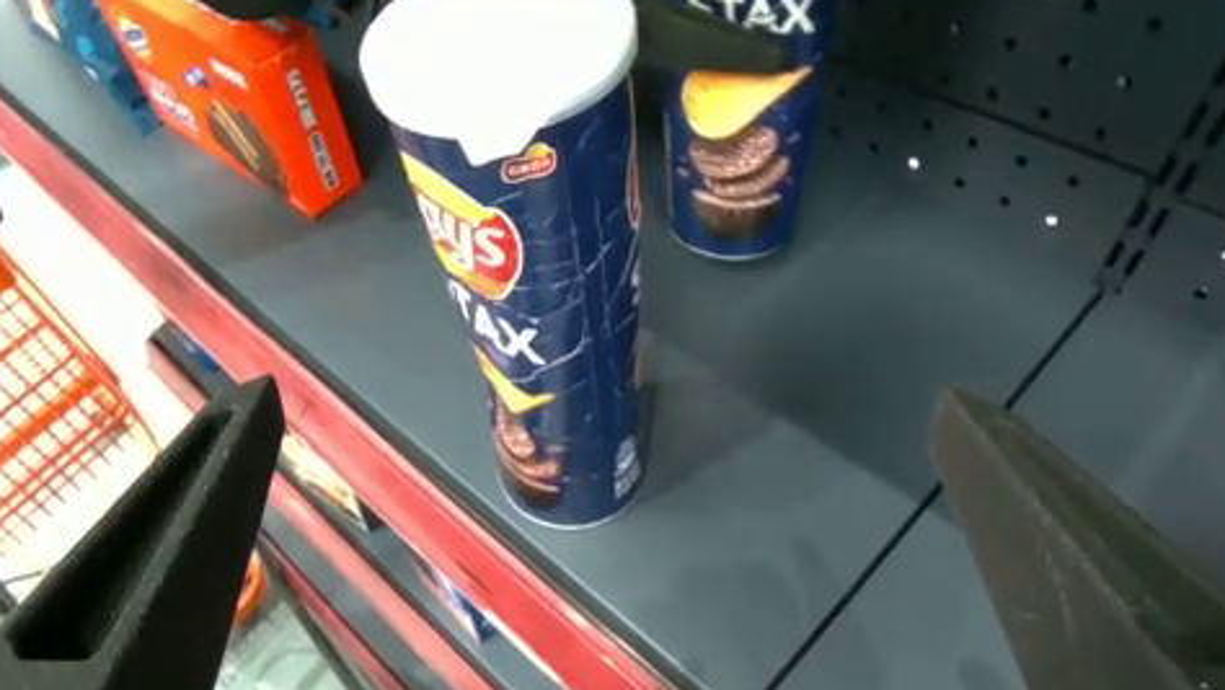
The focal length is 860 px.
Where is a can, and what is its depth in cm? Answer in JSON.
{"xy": [743, 120], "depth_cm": 36.5}
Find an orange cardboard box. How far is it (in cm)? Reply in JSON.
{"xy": [231, 73], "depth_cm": 44.3}
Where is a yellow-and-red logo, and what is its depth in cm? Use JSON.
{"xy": [471, 231], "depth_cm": 23.1}
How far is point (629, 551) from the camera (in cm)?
35.8
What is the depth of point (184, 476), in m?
0.10
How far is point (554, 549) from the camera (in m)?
0.36
